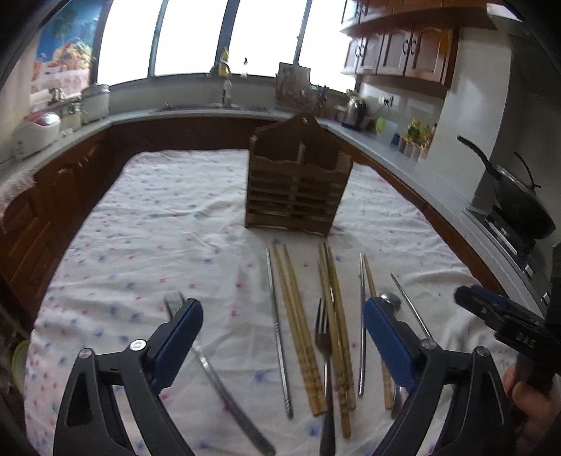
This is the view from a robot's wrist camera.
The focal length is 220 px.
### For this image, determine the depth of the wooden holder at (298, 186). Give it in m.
0.305 meters

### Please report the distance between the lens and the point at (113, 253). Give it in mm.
239 millimeters

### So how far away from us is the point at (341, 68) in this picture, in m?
1.440 meters

